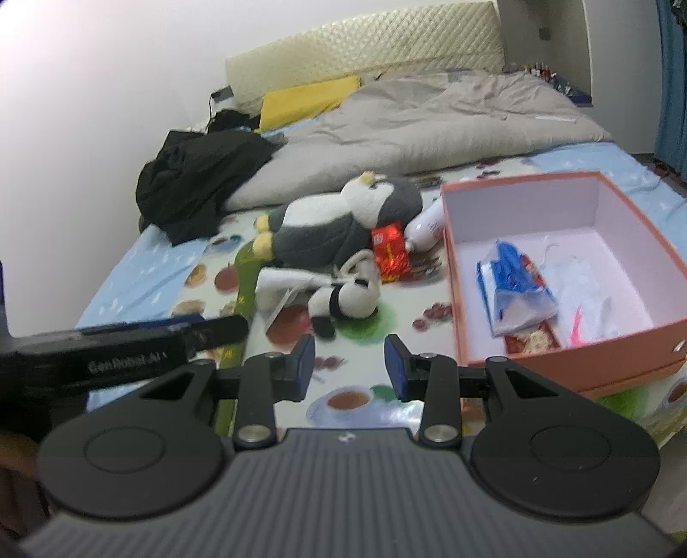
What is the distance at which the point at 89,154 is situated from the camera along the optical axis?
1.149 meters

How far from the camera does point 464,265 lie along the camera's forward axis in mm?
505

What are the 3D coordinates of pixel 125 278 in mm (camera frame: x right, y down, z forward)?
(-684, 40, 803)

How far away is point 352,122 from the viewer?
41.63 inches

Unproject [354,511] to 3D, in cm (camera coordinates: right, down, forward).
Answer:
(0.1, 3.7, 3.7)

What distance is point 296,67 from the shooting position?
1.749 meters

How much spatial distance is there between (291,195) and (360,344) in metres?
0.509

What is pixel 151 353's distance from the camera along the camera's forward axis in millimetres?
120

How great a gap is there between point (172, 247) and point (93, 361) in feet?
2.850

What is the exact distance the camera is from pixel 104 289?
79.5 centimetres

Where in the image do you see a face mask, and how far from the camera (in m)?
(580,275), 0.400 m

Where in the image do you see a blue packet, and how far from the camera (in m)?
[511, 283], 0.371 m

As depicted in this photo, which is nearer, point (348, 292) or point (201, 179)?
point (348, 292)

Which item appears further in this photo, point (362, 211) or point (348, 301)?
point (362, 211)

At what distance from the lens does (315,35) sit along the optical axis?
1621 mm

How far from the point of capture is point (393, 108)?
1.087m

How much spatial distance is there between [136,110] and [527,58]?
2.543 m

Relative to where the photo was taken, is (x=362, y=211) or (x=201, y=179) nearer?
(x=362, y=211)

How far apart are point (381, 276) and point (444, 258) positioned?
0.116 metres
